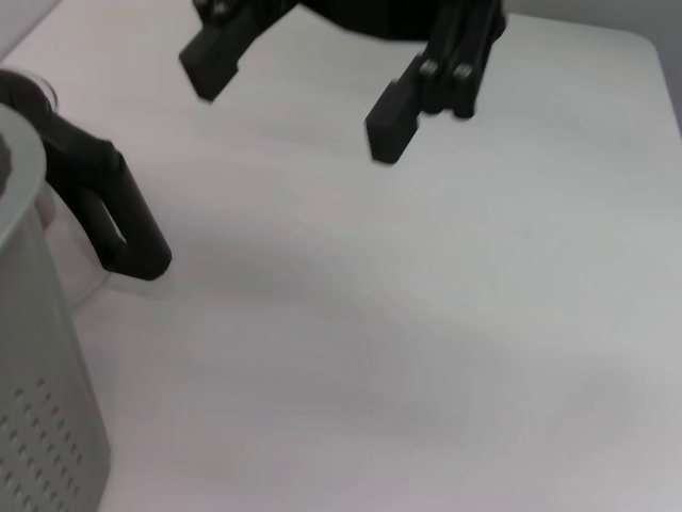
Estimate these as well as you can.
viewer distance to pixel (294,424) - 35 cm
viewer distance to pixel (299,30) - 62 cm
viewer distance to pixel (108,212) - 38 cm
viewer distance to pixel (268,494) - 32 cm
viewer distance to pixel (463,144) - 53 cm
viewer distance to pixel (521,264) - 44 cm
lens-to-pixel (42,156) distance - 20 cm
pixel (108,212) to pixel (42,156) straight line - 19 cm
